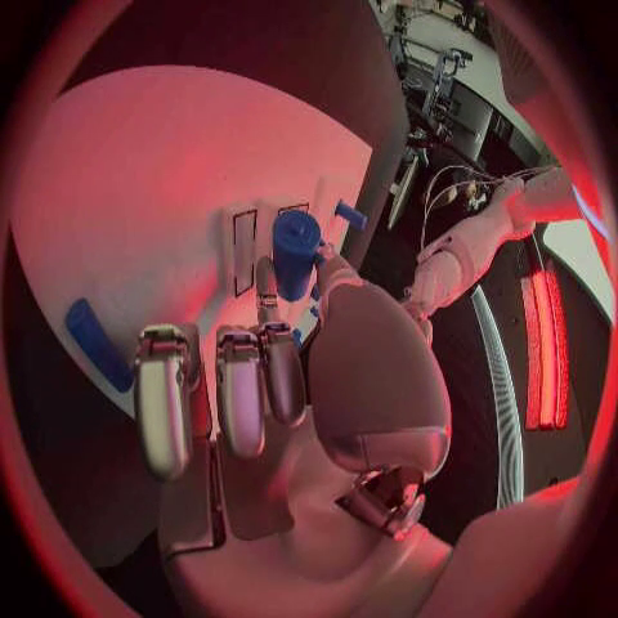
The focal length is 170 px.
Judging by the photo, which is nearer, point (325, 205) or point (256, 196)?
point (256, 196)

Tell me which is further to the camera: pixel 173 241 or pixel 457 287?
pixel 457 287

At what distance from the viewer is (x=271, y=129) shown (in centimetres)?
9.3

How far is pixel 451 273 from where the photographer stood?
269 mm

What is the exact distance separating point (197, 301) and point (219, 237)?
0.135 ft

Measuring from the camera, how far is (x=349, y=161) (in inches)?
7.97

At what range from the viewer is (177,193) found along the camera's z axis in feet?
0.22

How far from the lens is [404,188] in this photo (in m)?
1.33

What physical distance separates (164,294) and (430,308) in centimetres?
39.0

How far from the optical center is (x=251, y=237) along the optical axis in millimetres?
114

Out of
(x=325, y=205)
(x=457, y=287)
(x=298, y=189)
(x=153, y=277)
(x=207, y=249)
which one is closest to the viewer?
(x=153, y=277)

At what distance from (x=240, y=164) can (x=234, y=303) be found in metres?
0.10

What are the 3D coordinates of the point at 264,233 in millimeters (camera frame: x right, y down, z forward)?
(-30, -44, 121)

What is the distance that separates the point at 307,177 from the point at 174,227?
0.12 meters

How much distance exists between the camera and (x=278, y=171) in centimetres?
11.9

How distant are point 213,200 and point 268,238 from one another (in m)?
0.05

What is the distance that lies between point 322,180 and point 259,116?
0.10 meters

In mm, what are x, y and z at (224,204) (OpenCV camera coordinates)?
(-52, -53, 96)

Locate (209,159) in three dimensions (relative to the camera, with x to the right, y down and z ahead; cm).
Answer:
(-5.3, -6.5, 7.3)

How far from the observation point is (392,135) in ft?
1.00

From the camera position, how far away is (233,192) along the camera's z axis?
97 mm

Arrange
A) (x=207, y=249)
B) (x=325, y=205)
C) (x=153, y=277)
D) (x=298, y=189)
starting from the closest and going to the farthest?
1. (x=153, y=277)
2. (x=207, y=249)
3. (x=298, y=189)
4. (x=325, y=205)
